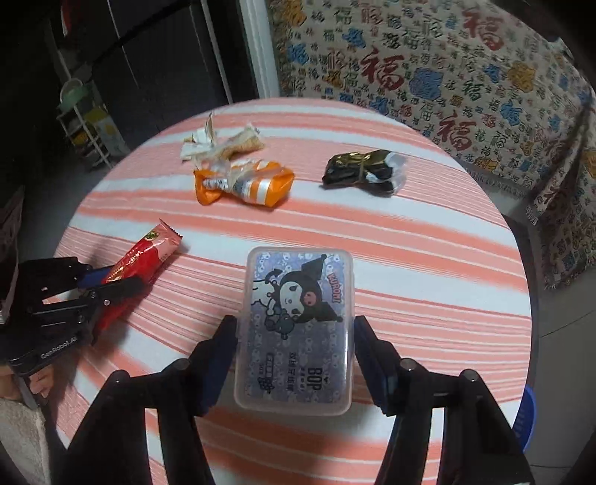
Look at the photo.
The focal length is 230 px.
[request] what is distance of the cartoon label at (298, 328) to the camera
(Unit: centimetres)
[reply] 10.2
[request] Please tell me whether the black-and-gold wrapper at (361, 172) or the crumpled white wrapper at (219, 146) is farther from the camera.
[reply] crumpled white wrapper
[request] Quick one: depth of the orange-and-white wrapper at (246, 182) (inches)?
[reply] 7.4
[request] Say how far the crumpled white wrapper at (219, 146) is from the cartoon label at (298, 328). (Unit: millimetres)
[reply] 219
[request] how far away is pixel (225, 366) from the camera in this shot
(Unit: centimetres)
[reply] 8.6
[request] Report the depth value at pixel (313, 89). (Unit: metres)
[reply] 0.533
